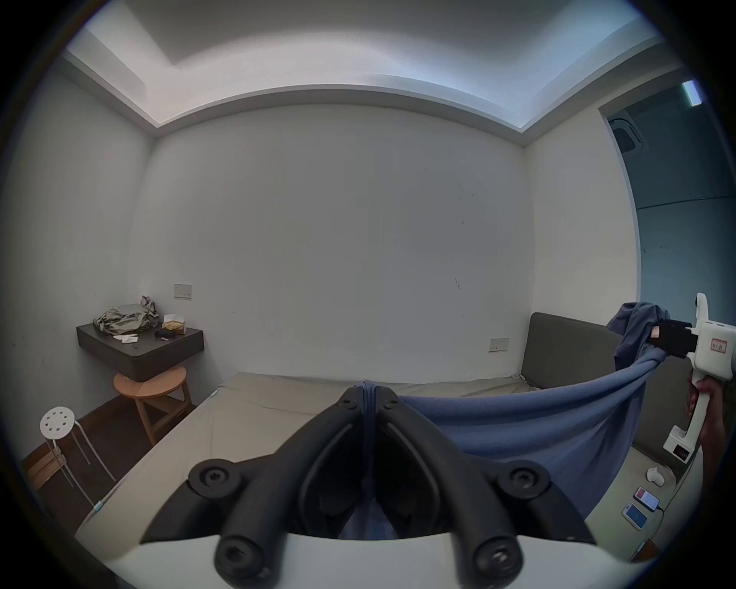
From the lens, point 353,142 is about 3.8 feet away.
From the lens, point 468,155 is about 4.0 feet away.
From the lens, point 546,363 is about 3.5 feet away.
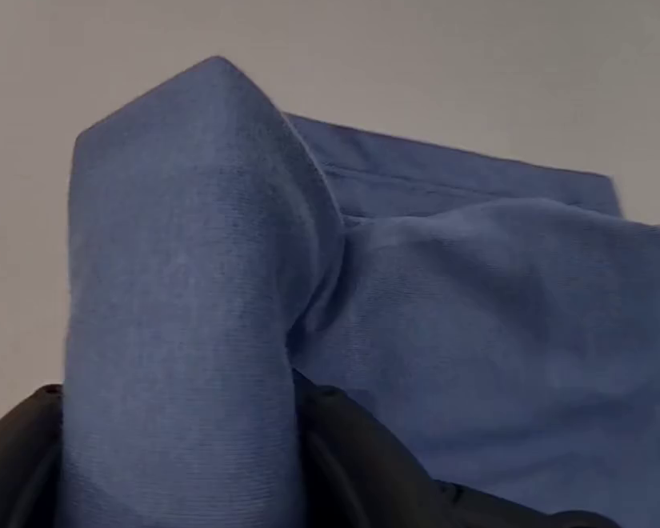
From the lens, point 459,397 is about 0.5 feet away.
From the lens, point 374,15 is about 0.7 feet away.
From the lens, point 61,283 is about 0.5 feet away.
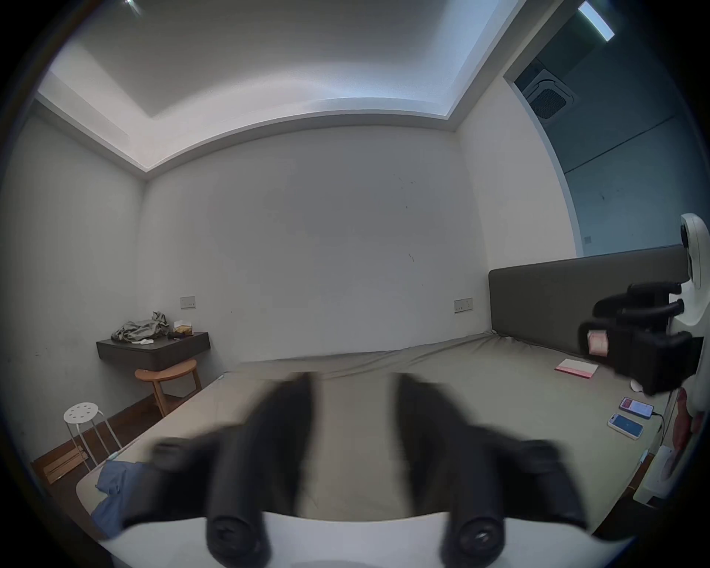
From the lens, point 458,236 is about 5.0 feet away.
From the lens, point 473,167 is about 4.8 feet away.
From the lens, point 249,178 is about 4.6 feet away.
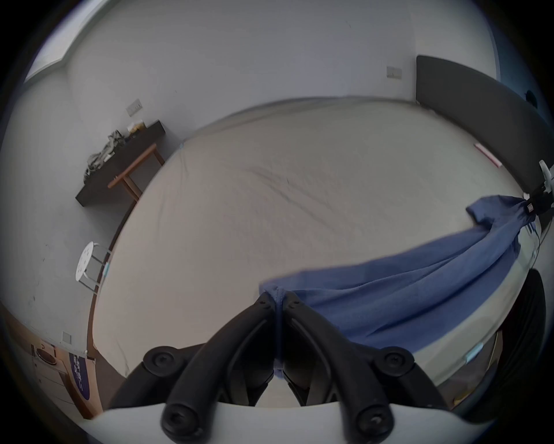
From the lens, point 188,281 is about 0.9 feet away.
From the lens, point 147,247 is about 1.2 feet away.
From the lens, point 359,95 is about 3.1 feet away.
